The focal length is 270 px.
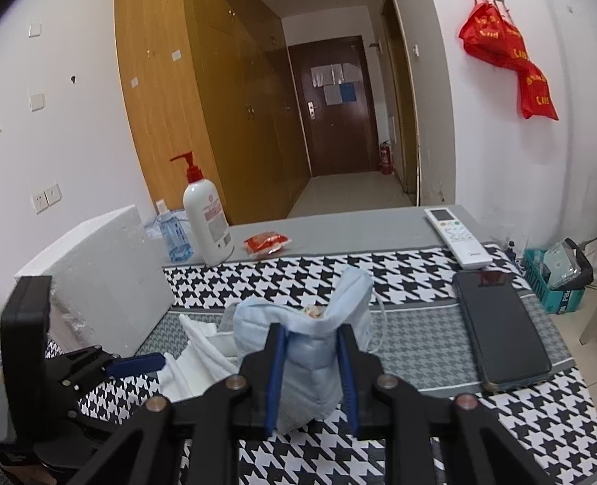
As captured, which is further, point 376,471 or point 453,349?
point 453,349

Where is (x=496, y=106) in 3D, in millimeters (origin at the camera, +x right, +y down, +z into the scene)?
(909, -664, 880)

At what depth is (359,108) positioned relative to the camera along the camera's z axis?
332.8 cm

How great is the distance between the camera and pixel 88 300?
0.227 m

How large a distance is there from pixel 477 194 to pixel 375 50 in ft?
9.751

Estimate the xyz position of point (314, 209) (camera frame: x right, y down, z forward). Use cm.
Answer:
(16.2, -33.4, 273.3)

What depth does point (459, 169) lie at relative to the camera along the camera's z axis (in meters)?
1.085

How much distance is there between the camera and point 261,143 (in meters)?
2.147

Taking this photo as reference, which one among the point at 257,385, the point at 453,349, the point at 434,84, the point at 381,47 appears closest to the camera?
the point at 257,385

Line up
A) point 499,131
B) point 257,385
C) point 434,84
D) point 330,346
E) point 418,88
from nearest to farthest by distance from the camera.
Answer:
1. point 257,385
2. point 330,346
3. point 499,131
4. point 434,84
5. point 418,88

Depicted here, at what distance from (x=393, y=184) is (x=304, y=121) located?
156.0 centimetres

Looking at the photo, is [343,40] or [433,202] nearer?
[433,202]

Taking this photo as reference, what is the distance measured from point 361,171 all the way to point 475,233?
359.4 cm

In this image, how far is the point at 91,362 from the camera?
0.157m

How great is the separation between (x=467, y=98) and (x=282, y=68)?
263.6cm

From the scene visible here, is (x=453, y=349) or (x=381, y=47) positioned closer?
(x=453, y=349)

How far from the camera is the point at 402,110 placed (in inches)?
89.43

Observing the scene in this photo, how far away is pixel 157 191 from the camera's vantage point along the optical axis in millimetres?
1616

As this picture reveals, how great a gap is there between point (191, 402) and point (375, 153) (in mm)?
3929

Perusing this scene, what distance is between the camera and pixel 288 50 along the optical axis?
3.097 m

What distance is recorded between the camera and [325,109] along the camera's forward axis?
3435 mm

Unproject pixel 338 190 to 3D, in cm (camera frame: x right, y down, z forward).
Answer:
(47.5, -63.1, 316.0)

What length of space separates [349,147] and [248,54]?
2127 millimetres
